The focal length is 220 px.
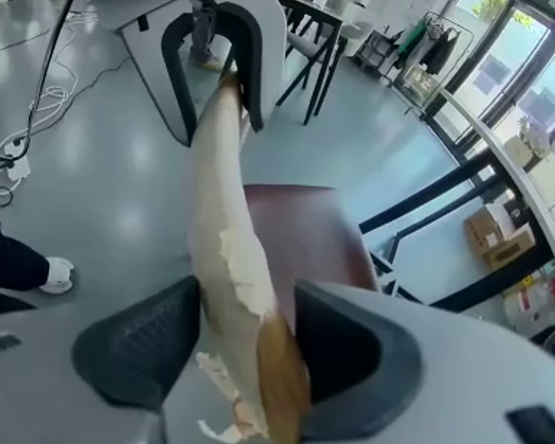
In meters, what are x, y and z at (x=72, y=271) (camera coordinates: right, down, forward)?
(-0.651, 0.199, 0.540)

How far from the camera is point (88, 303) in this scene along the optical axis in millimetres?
536

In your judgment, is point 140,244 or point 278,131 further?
point 278,131

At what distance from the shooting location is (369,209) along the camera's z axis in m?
1.308

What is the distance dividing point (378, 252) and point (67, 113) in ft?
5.951

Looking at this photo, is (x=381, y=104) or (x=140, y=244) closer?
(x=140, y=244)

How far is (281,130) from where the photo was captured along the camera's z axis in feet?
4.377

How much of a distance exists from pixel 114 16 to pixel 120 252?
0.765 meters

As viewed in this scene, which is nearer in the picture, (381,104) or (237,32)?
(237,32)

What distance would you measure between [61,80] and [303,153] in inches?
64.76

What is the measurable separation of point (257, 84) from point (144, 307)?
14.3 centimetres

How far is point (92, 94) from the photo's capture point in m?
0.832

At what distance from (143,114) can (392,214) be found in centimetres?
129.0

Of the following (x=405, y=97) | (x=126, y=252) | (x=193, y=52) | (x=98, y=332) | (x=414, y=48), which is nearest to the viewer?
(x=98, y=332)

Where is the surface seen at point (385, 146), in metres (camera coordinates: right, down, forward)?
(1.037, -0.673, 1.868)

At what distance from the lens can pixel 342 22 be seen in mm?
843

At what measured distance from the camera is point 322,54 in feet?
3.639

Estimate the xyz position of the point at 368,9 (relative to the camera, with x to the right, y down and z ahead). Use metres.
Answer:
(1.910, -3.921, 2.790)

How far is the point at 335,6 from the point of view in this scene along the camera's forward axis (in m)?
3.206

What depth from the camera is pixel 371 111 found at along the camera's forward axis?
219.4 cm

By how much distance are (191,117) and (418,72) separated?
4.315 meters

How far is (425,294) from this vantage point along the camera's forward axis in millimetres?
1167

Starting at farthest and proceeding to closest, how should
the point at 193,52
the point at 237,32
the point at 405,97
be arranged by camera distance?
the point at 405,97 > the point at 193,52 > the point at 237,32
